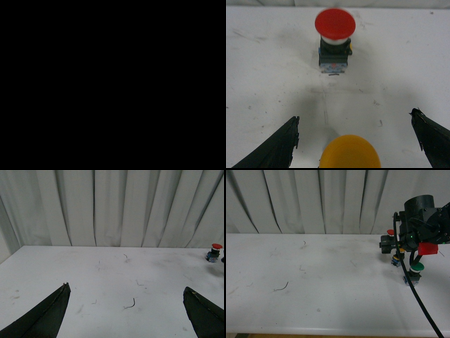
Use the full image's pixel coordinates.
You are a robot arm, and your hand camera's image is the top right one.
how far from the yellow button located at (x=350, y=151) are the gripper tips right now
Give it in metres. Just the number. 0.02
